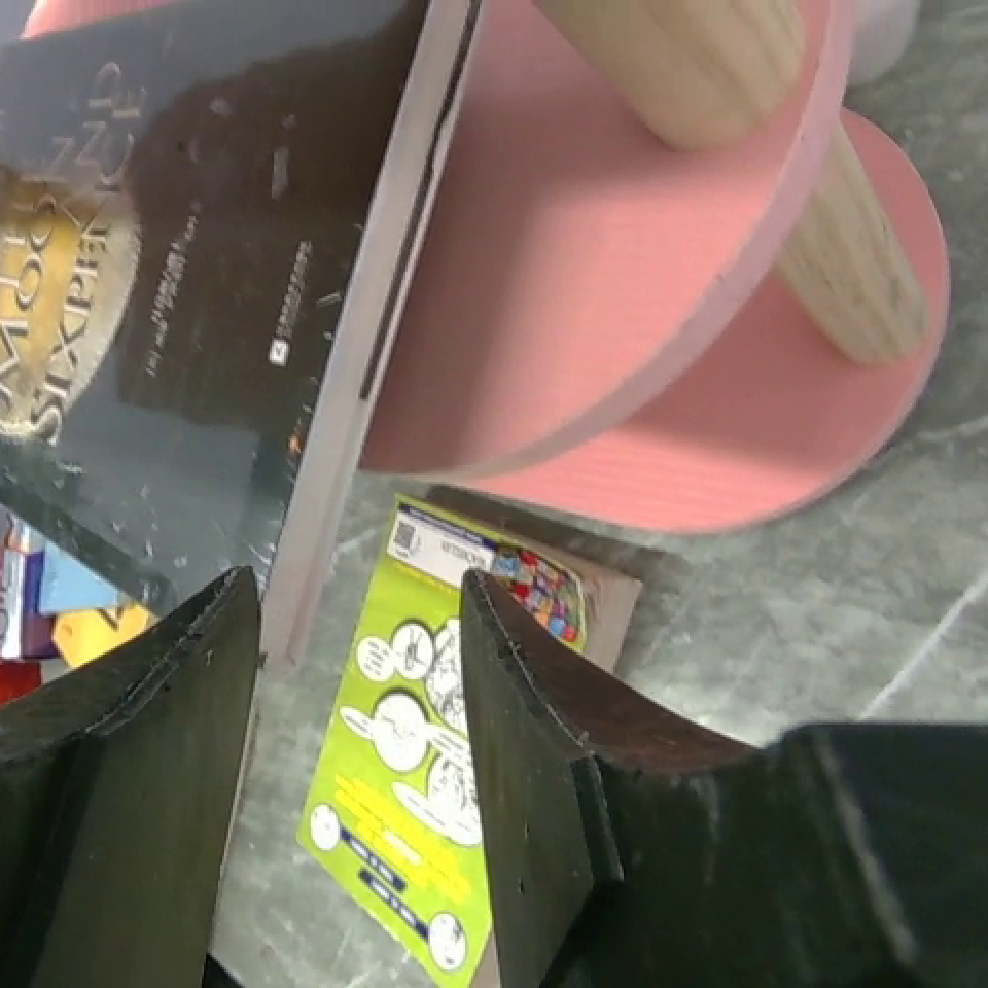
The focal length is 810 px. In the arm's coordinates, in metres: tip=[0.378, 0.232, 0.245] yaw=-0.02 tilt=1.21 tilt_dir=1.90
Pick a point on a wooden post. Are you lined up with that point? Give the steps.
Wooden post: pixel (704, 71)
Where the gripper would land, going straight down: (767, 625)
Offset right in the picture ~ 0.065 m (measured parallel to the ground, though from here the point appears left of the landing spot)
Offset up in the picture ~ 0.083 m
Picture right, in the arm's axes = (cos(yaw), sin(yaw)) = (cos(-0.02), sin(-0.02)) = (1.000, -0.020)
Picture up, in the arm's axes = (-sin(yaw), cos(yaw)) = (0.020, 1.000)
Move = offset right * picture right + offset up * picture up = 0.065 * (1.000, -0.020) + 0.083 * (0.020, 1.000) = (0.067, 0.082) m
New position = tip + move = (0.378, 0.232) + (0.067, 0.082) = (0.445, 0.314) m
Length of the move = sqrt(0.067**2 + 0.082**2) = 0.106 m
Lined up (within 0.02 m)? 0.106 >= 0.02, so no
